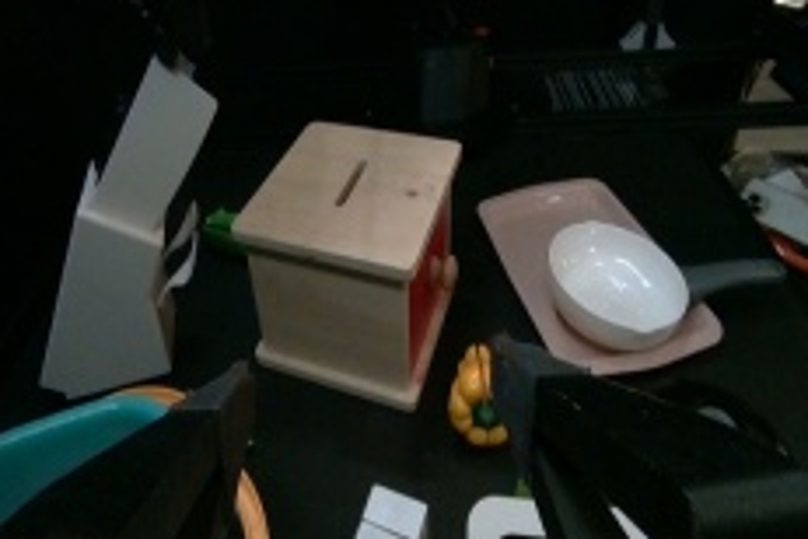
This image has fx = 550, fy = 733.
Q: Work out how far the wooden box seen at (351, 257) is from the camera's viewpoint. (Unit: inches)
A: It's roughly 13.9 in from the lens.
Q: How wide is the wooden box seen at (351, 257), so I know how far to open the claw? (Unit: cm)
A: The wooden box seen at (351, 257): about 14.2 cm.
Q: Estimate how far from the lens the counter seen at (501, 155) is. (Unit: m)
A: 0.611 m or so.
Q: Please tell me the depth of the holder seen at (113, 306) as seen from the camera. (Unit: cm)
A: About 39.2 cm from the camera.
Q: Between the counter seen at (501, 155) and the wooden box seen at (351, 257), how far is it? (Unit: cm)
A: roughly 32.0 cm
